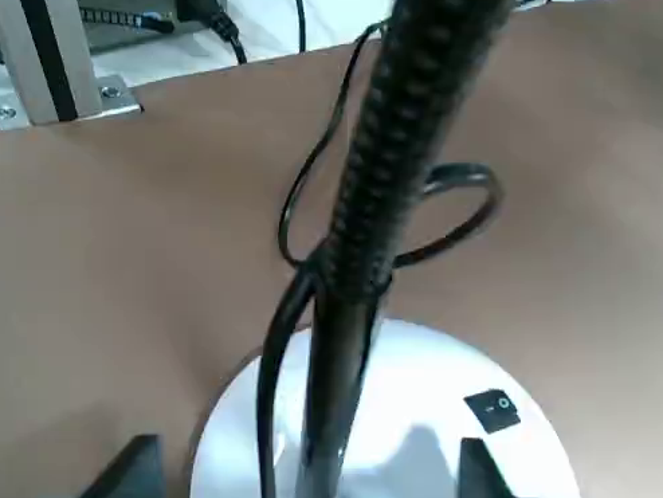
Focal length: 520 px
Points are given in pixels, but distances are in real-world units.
<question>How far from pixel 424,231 is pixel 481,219? No need to be exact. Spell it out.</question>
<answer>four centimetres</answer>
<question>Which is further into the scene, pixel 420,173 or pixel 238,246?</question>
<answer>pixel 238,246</answer>
<question>For this photo, is pixel 183,54 or pixel 481,219 closer to the camera?</question>
<answer>pixel 481,219</answer>
<question>Is pixel 87,265 farther from the camera than pixel 69,179? Write 1 for yes and 0 for no.</question>
<answer>0</answer>
